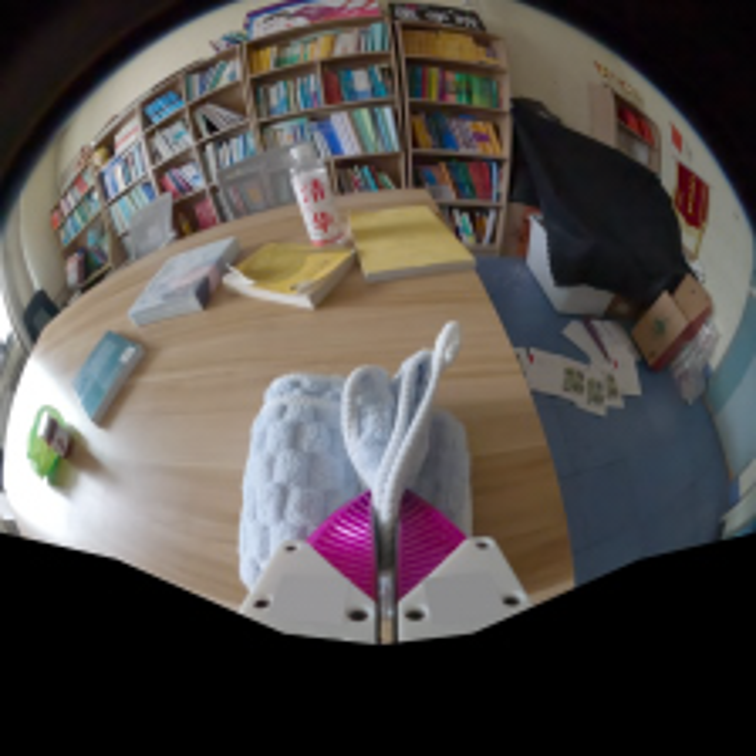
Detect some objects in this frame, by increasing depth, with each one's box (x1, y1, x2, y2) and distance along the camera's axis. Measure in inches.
white bottle: [290, 142, 348, 246], 15.2 in
yellow book: [223, 243, 354, 310], 17.2 in
gray book: [128, 236, 240, 327], 17.5 in
yellow book: [351, 206, 476, 284], 18.8 in
gray chair: [219, 148, 297, 219], 39.5 in
wooden bookshelf: [395, 20, 513, 256], 54.9 in
wooden bookshelf: [243, 17, 405, 196], 56.3 in
cardboard box: [526, 216, 614, 314], 58.6 in

